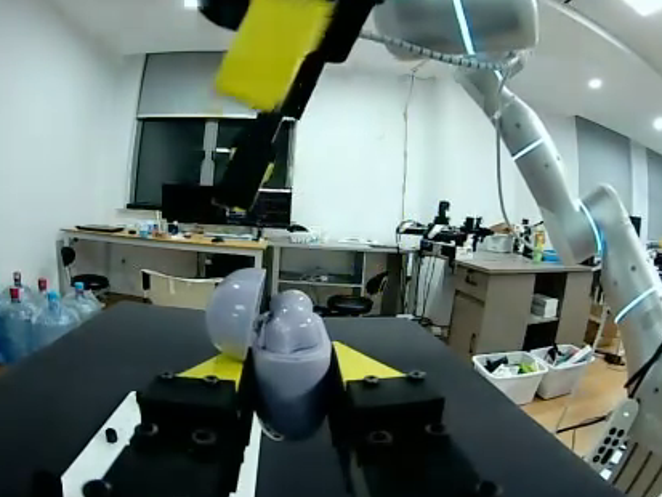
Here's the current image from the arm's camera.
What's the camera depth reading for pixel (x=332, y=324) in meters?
Roughly 0.70 m.

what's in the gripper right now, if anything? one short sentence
It's holding a small, rounded, pale grey case that looks like an earbud case.

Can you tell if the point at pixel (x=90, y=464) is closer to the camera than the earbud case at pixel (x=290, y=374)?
No.

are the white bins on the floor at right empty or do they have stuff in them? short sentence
They have assorted items in them.

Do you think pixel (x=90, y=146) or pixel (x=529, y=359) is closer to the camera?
Pixel (x=529, y=359).

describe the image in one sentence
A wrist-camera view over a black table in a white-walled lab, with a gripper and small pale grey case in front, a silvery robot arm at right, and desks, water bottles and storage bins in the background.

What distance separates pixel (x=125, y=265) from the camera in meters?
Roughly 2.69 m.

